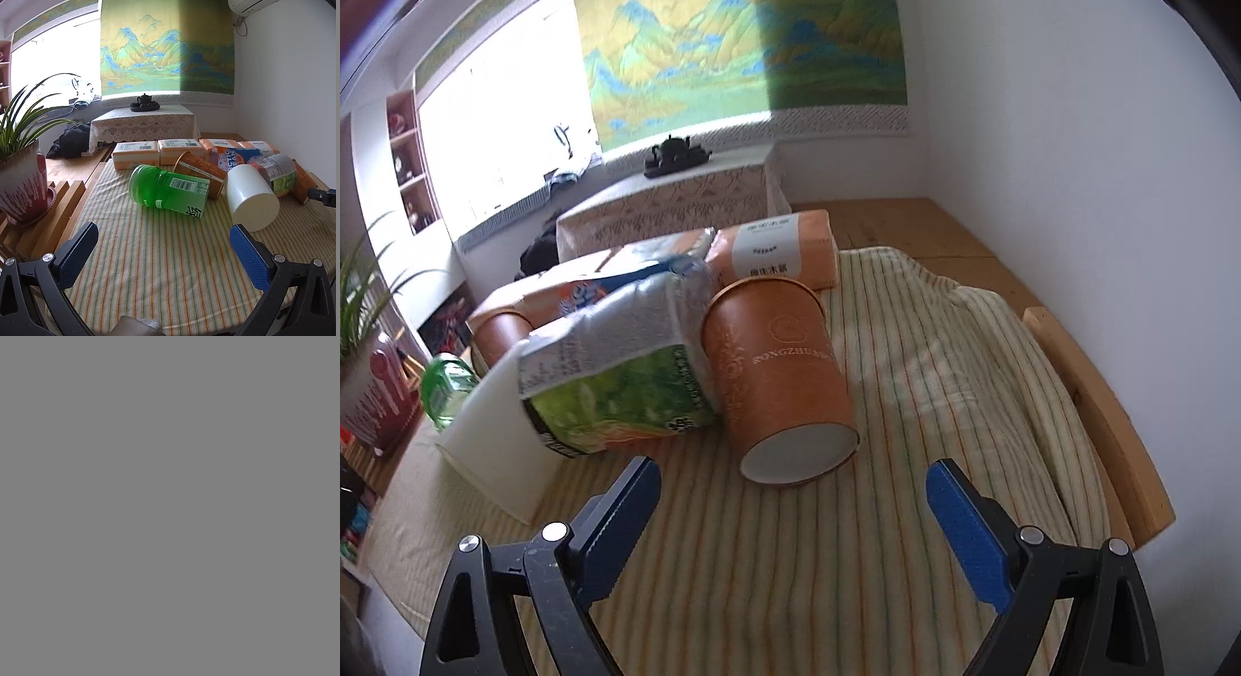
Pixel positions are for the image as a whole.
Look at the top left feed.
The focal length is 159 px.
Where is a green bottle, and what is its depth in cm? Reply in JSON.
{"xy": [169, 189], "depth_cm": 22.2}
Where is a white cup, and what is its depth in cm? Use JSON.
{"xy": [251, 196], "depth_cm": 17.6}
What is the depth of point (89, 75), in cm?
156.3
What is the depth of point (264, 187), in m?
0.184
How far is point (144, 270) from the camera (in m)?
0.165
